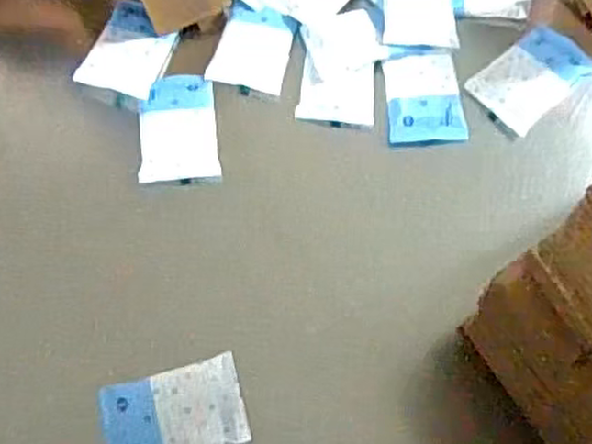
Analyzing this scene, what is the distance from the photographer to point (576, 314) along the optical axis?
0.53 m

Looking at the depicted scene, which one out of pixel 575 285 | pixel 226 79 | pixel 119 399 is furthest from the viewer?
pixel 226 79

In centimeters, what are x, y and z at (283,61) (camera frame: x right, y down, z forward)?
(-1.6, -19.5, 85.7)

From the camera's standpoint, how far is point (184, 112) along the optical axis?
823mm

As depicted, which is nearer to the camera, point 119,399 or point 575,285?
point 575,285

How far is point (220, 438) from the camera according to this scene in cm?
67.3

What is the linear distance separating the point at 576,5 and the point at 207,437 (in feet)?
2.25

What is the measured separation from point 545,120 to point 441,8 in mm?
186

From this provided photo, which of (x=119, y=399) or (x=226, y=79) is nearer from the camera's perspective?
(x=119, y=399)

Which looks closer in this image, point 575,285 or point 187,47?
point 575,285

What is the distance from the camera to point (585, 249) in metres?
0.48

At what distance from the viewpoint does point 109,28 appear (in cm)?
87.1

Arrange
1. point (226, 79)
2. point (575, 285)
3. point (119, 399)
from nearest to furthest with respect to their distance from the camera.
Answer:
point (575, 285) → point (119, 399) → point (226, 79)

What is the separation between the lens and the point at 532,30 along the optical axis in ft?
2.90

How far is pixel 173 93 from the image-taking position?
82.8cm

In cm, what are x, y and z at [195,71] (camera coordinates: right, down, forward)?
(-12.4, -18.6, 86.7)

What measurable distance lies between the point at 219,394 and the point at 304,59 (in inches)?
16.23

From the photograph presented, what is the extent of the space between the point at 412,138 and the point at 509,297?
0.27 metres

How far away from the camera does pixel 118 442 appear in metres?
0.68

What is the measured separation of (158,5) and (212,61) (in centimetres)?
9.6

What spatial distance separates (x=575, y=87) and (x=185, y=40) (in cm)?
49.1

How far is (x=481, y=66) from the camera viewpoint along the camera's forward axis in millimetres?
846

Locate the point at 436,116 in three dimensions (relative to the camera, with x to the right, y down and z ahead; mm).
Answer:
(163, -122, 818)
